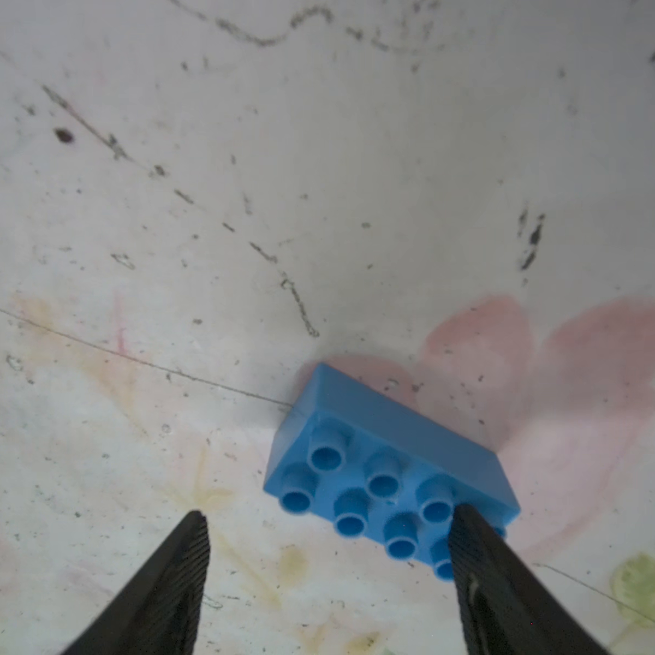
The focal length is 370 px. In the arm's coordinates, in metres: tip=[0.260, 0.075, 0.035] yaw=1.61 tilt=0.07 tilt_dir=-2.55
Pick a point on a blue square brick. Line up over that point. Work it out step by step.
Blue square brick: at (367, 465)
Where the gripper would land: (327, 513)
Gap right in the picture ≈ 0.011 m
Gap up in the picture ≈ 0.015 m
Picture right, in the arm's axes = (cos(yaw), sin(yaw)) = (cos(1.61), sin(1.61)) = (-0.039, 0.999)
Picture up, in the arm's axes = (-sin(yaw), cos(yaw)) = (-0.999, -0.039)
Move = gap right × picture right + gap up × picture up = 0.011 × (-0.039, 0.999) + 0.015 × (-0.999, -0.039) = (-0.015, 0.010) m
Goal = tip + move = (0.260, 0.075) + (-0.015, 0.010) = (0.245, 0.085) m
Distance to move = √((-0.015)² + 0.010²) = 0.018 m
Already lined up (within 0.02 m)? 0.018 < 0.02, so yes
